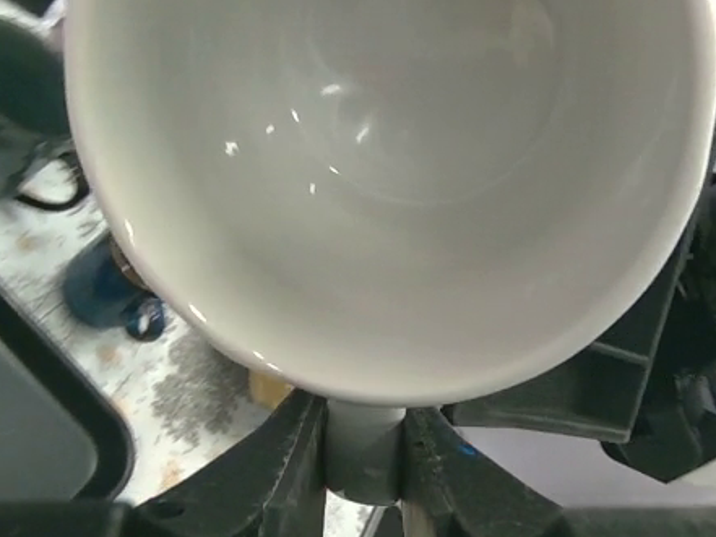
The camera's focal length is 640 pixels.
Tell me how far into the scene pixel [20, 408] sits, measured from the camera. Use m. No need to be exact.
Around 0.40 m
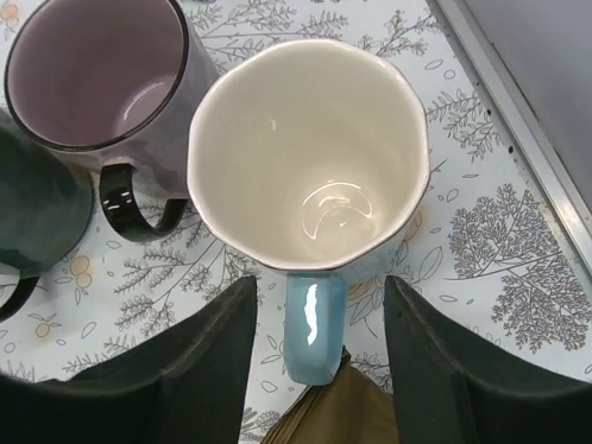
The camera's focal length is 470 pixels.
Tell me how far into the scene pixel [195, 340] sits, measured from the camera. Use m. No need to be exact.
Around 0.09 m
